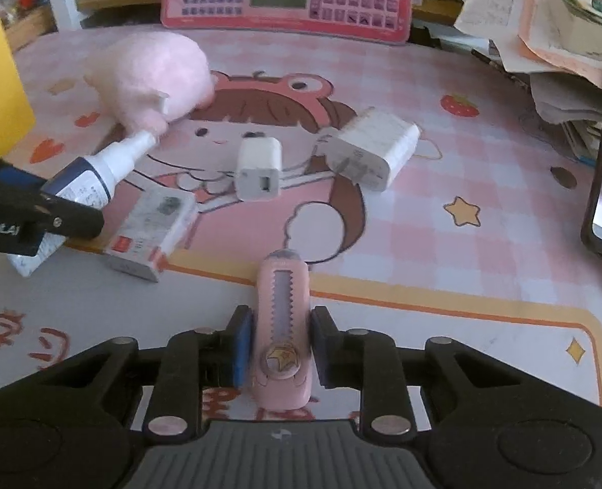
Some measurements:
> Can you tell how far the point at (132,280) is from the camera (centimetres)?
18.7 centimetres
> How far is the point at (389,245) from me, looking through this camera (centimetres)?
20.6 centimetres
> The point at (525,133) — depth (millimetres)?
285 millimetres
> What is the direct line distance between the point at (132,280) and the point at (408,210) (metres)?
0.162 metres
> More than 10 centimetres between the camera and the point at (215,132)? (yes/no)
Yes
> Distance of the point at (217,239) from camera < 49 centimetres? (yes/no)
Yes
